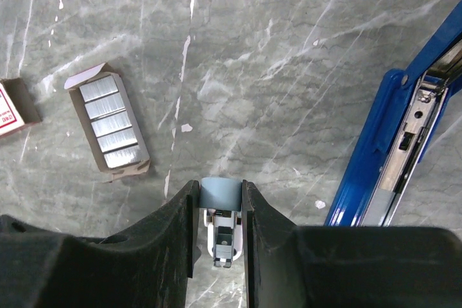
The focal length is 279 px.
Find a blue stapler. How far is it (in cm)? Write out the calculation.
Pixel: (398, 128)
Edges: (378, 89), (436, 129)
Size in pixels = √((436 - 378)² + (129 - 89)²) = 70 px
Real size ≈ 4.0 cm
Distance = focal length · real size / size in pixels = 279 · 4.0 / 70 = 15.9 cm
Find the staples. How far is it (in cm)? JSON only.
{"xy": [112, 131], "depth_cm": 21.5}
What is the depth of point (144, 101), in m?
0.209
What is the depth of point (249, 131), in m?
0.198
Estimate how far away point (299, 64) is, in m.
0.180
